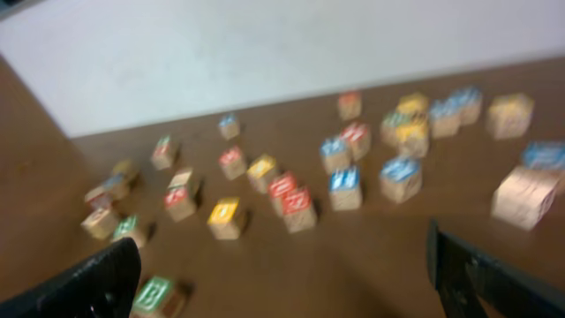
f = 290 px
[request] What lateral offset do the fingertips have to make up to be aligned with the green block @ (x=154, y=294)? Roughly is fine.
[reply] left by 12 cm
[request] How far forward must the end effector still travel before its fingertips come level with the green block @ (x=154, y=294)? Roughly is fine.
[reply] around 12 cm
